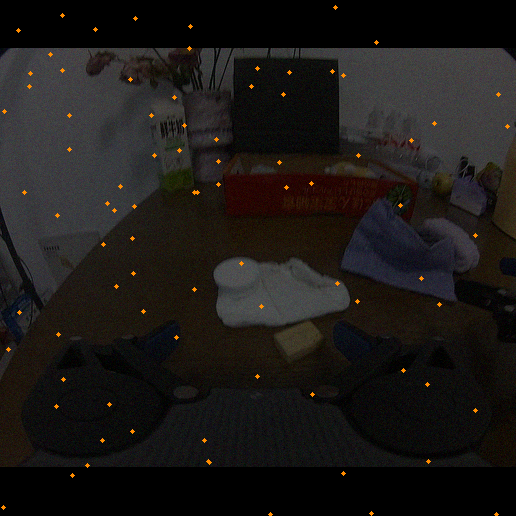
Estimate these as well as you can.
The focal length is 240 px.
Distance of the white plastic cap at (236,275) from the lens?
About 20.3 cm from the camera.
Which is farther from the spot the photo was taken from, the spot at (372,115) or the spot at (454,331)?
The spot at (372,115) sits farther back.
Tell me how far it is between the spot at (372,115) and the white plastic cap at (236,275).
Approximately 66.5 cm.
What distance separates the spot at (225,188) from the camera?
34.4 cm.
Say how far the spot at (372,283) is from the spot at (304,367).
~12.3 cm
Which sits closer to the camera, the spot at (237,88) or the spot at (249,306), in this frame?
It's the spot at (249,306).
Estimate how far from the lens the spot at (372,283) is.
It's 22.5 cm away.
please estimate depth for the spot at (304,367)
15.3 cm, roughly.
